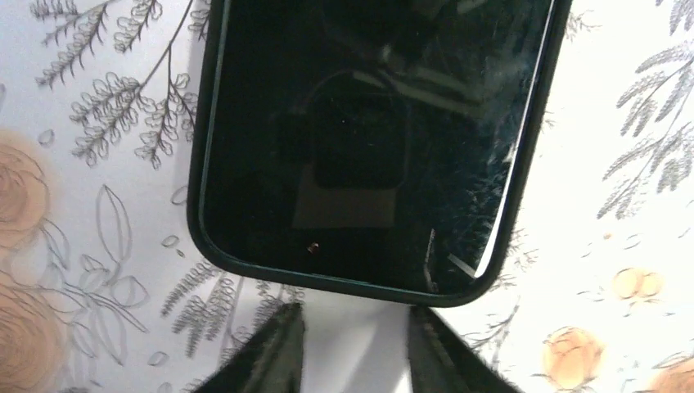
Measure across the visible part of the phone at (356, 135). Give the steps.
True span ≈ 7.8 cm
Endpoints: (198, 116), (530, 157)
Span in pixels = √((530 − 198)² + (157 − 116)²) = 335 px
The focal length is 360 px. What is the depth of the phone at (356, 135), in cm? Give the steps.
Depth = focal length × true span ÷ span in pixels = 360 × 7.8 ÷ 335 = 8.4 cm
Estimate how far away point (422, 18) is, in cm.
7.8
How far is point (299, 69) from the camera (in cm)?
7.9
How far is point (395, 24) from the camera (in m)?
0.079
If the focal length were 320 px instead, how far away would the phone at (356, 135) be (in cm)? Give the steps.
Depth = focal length × true span ÷ span in pixels = 320 × 7.8 ÷ 335 = 7.5 cm
